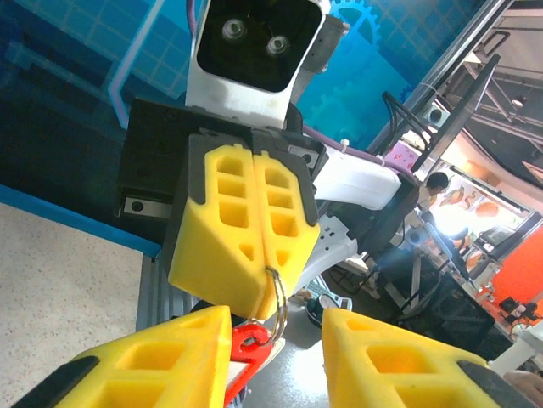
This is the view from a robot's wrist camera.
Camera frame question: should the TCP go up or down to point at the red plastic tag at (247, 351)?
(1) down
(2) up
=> 1
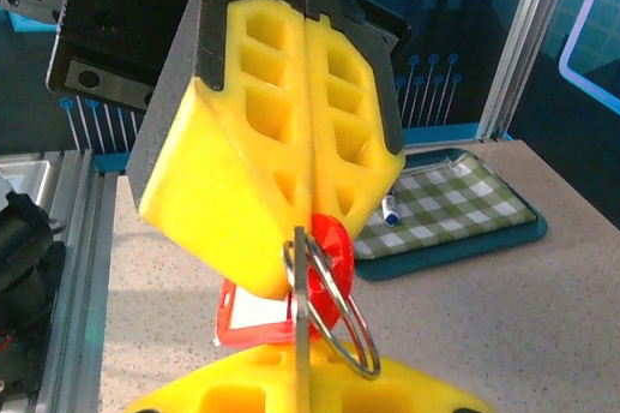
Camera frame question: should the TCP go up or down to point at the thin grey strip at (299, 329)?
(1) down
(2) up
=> 2
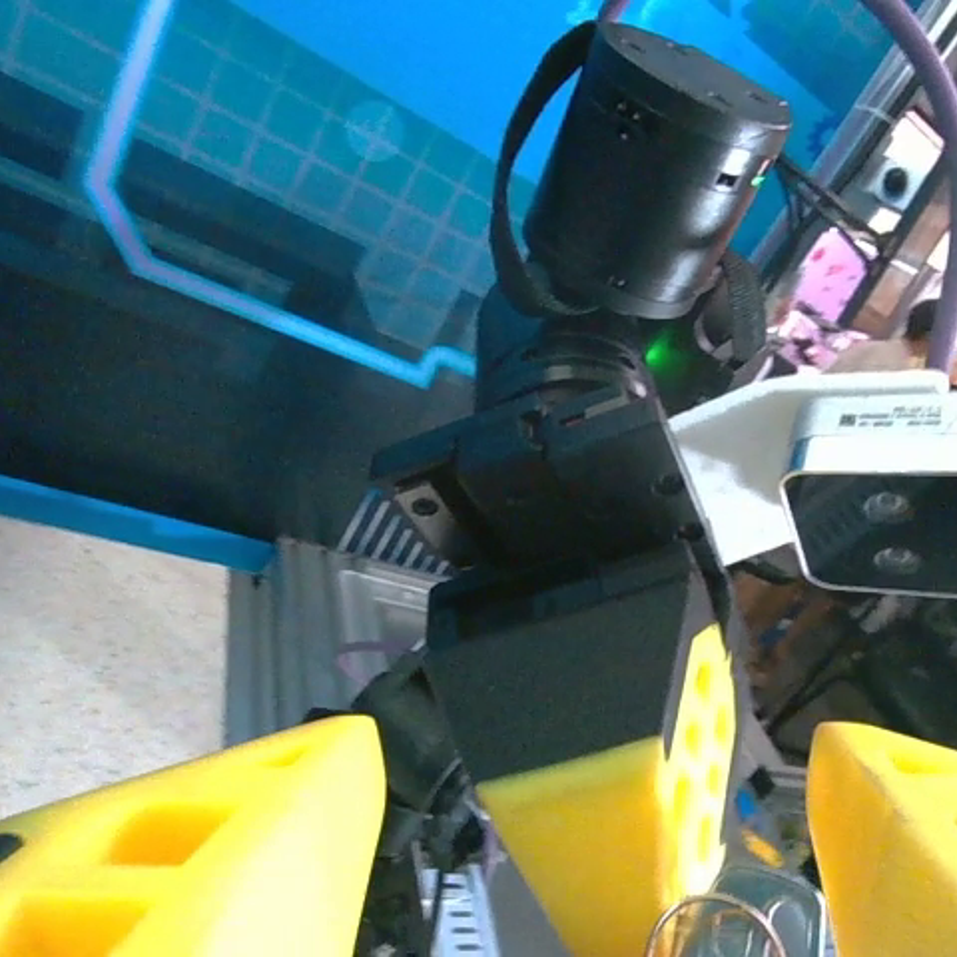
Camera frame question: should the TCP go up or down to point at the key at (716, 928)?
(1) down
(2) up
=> 1
